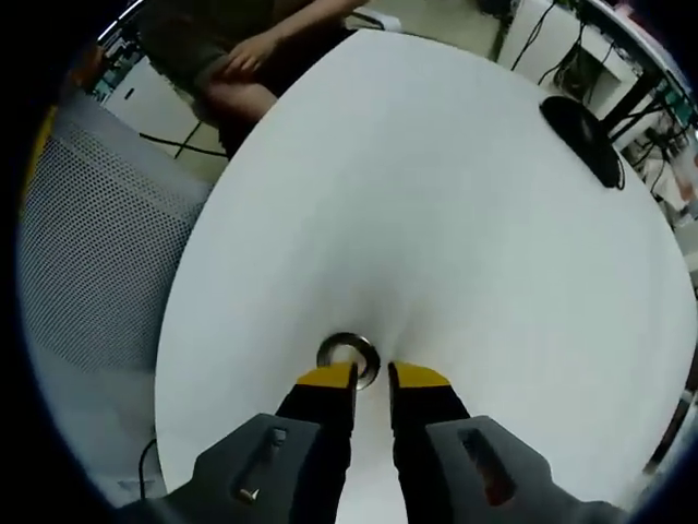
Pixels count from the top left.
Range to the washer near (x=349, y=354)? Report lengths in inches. Around 4.9 inches.
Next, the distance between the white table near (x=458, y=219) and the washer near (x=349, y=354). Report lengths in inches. About 4.1 inches, straight-line.
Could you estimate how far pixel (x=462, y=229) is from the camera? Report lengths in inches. Depth: 5.3 inches.
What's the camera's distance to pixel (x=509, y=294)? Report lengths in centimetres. Its depth is about 12.5 centimetres.
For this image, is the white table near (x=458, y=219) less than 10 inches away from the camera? Yes
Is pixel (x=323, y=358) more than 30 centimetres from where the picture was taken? No
